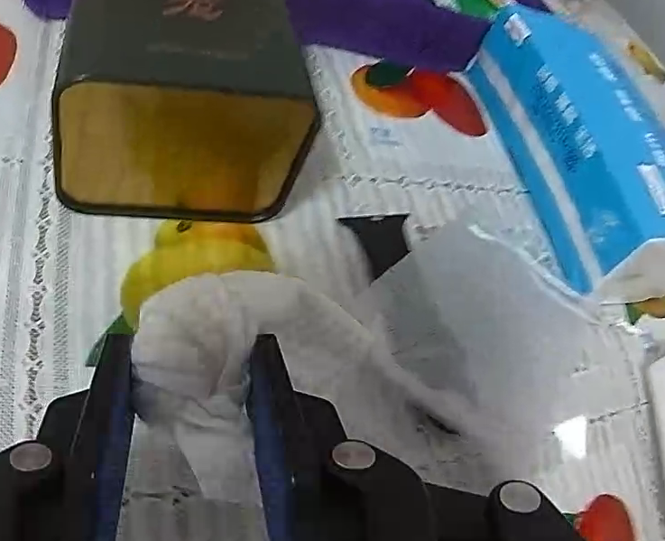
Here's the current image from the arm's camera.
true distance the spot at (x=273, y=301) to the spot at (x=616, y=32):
580 millimeters
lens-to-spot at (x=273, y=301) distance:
129 millimeters
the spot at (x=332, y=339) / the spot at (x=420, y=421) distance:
67 millimeters
